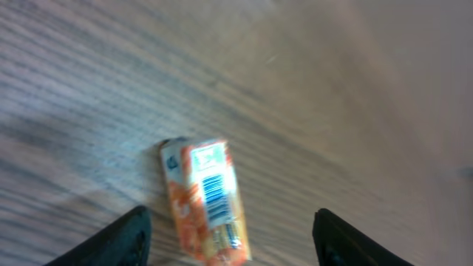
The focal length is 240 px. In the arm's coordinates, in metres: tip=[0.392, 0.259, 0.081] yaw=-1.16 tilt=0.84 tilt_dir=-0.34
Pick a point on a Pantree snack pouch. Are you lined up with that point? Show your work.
Pantree snack pouch: at (197, 163)
Spot straight below the gripper: (188, 206)
Offset right in the image ≈ 0.001 m
Offset up in the image ≈ 0.022 m
Image right, in the arm's axes = (cos(yaw), sin(yaw)) = (cos(-1.16), sin(-1.16)) = (0.399, -0.917)
Image up, in the arm's axes = (-sin(yaw), cos(yaw)) = (0.917, 0.399)
Move = offset right * image right + offset up * image up = 0.001 * (0.399, -0.917) + 0.022 * (0.917, 0.399) = (0.021, 0.008) m
Target = tip + move = (0.392, 0.259) + (0.021, 0.008) = (0.413, 0.267) m
Distance to move = sqrt(0.021^2 + 0.008^2) = 0.022 m
Lined up (within 0.02 m)? 0.022 >= 0.02, so no
